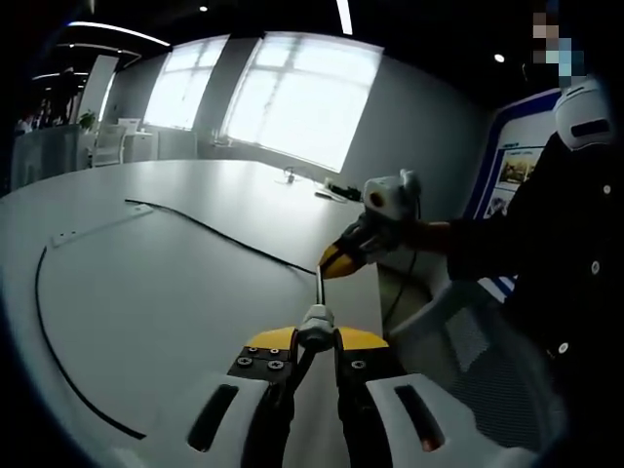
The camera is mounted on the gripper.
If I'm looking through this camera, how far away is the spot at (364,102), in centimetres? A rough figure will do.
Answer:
approx. 207 centimetres
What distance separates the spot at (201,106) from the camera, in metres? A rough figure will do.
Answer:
approx. 2.60 metres
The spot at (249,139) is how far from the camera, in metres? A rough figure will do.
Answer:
approx. 2.61 metres
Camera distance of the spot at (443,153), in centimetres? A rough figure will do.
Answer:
approx. 193 centimetres
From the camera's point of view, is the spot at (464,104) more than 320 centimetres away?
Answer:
nope
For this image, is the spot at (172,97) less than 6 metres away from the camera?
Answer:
yep
